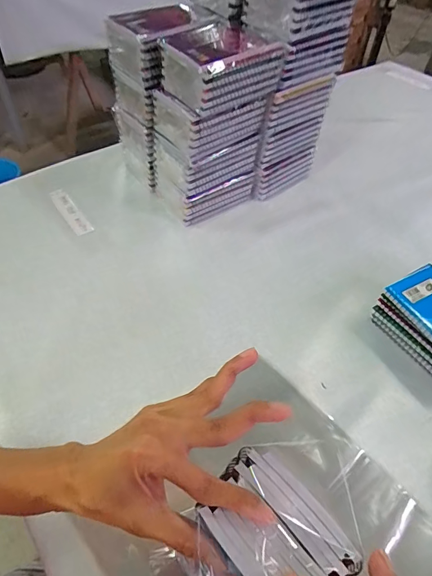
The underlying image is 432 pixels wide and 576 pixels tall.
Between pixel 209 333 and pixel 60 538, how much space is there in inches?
10.22

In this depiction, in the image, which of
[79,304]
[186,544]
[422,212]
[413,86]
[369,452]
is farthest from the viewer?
[413,86]

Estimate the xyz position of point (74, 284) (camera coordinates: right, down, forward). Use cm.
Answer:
(-19.3, -0.4, 52.7)

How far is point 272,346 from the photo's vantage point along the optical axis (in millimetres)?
478

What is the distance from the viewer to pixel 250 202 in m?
0.67

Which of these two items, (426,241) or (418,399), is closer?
(418,399)

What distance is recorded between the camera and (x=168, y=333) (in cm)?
48.5

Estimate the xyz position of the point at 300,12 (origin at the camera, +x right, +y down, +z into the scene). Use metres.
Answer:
(0.106, -0.344, 0.500)

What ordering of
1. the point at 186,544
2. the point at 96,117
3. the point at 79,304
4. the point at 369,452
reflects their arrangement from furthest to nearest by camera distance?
1. the point at 96,117
2. the point at 79,304
3. the point at 369,452
4. the point at 186,544

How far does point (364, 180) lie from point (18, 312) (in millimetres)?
631

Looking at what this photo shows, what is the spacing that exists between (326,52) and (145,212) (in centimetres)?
36.0

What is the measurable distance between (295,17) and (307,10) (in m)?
0.02

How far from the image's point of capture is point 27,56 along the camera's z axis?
1.96 meters

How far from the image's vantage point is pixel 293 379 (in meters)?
0.45

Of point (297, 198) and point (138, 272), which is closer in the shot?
point (138, 272)

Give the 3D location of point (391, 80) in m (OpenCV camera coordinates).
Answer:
(0.486, -0.571, 1.095)

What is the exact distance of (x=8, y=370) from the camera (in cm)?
43.8

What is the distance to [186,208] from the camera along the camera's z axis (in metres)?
0.60

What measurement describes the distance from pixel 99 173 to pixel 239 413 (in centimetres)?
61.0

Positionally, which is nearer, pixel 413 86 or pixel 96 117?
pixel 413 86

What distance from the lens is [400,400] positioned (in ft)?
1.44

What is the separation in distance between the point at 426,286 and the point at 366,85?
0.83m

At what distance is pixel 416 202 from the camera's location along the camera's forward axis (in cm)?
70.9
